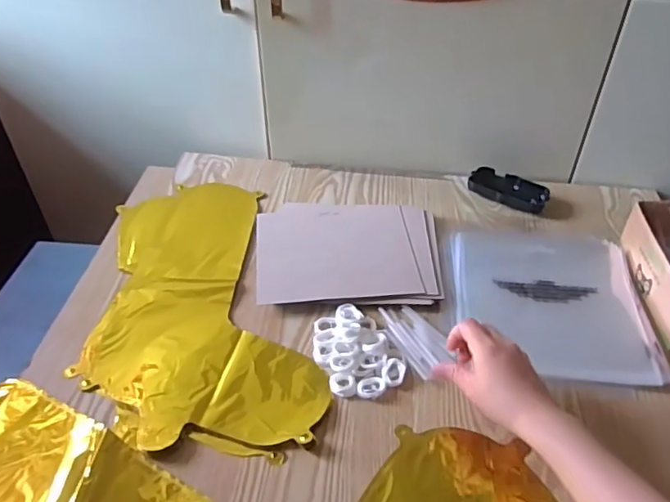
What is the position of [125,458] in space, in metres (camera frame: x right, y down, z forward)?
(-0.189, 0.187, 0.510)

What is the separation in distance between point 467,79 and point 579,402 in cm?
43.1

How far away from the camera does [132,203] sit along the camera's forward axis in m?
0.79

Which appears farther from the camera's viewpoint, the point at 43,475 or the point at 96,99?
the point at 96,99

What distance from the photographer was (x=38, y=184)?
104.4 cm

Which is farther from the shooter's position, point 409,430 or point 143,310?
point 143,310

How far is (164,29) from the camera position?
889 millimetres

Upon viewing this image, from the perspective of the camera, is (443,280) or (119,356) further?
(443,280)

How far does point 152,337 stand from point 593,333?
1.603 ft

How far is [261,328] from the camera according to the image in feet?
2.08

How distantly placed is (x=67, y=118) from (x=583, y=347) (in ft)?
2.87

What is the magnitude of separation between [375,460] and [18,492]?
0.31m

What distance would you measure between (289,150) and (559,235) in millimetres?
410

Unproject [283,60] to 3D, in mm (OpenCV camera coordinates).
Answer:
(-70, -260, 772)

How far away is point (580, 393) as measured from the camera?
22.50 inches

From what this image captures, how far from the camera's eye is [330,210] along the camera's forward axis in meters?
0.77

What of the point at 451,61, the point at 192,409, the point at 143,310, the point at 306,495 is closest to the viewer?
the point at 306,495

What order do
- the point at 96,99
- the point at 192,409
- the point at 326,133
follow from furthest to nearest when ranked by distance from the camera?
the point at 96,99 → the point at 326,133 → the point at 192,409

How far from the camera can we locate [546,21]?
693 mm

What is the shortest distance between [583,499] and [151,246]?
0.56 m

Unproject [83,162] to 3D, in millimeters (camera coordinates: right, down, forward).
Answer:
(-451, -159, 1016)

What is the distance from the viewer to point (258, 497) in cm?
49.2

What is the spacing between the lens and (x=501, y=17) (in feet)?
2.27
